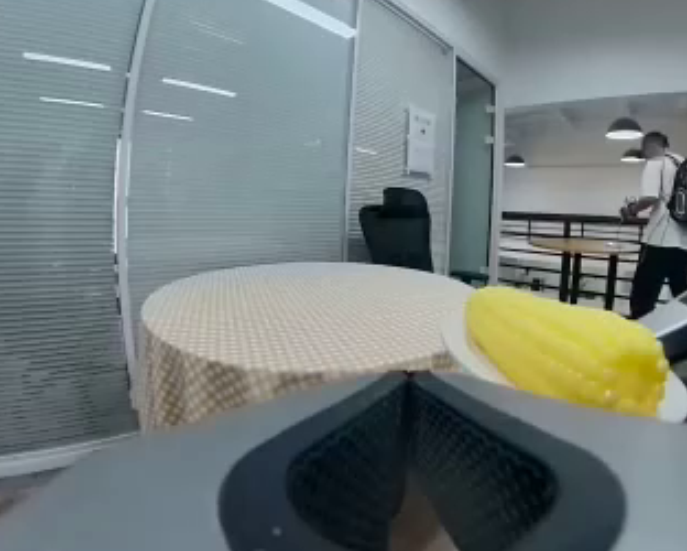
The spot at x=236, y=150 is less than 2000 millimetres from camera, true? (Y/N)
Y
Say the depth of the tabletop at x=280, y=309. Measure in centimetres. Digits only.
87.0
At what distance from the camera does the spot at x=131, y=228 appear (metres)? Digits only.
1.150
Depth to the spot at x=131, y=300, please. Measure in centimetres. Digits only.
120.3
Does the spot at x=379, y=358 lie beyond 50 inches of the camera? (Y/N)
N
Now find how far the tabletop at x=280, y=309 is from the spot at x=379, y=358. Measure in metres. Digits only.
0.351
